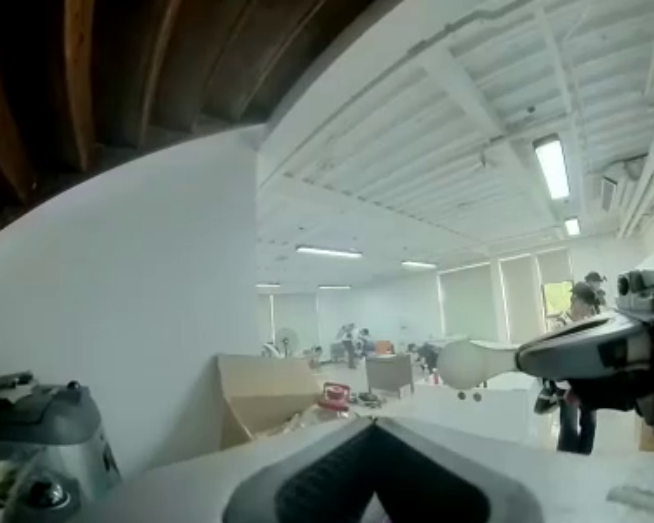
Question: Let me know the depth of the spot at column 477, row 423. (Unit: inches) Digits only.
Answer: 91.8

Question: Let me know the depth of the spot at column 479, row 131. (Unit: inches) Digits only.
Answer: 69.1

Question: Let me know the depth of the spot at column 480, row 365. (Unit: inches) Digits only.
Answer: 7.6

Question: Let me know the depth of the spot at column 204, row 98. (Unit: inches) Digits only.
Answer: 42.3

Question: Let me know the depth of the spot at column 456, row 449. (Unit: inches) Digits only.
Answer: 2.5

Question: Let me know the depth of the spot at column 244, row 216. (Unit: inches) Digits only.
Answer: 59.8

